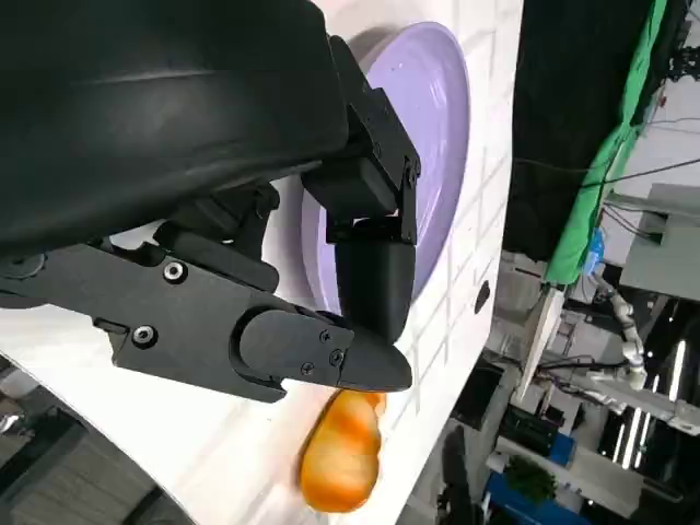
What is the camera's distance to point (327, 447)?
12.86 inches

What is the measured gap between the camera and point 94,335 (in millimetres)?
159

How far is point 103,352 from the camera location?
0.164 meters

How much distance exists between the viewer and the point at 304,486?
328 millimetres

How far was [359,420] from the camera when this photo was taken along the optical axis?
1.135ft

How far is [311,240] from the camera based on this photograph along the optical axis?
0.697 ft

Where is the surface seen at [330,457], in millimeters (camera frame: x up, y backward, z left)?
(-148, -326, 19)

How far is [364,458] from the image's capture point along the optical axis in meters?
0.342

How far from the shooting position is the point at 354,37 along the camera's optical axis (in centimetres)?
22.7

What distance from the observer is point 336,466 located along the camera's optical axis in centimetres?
32.7
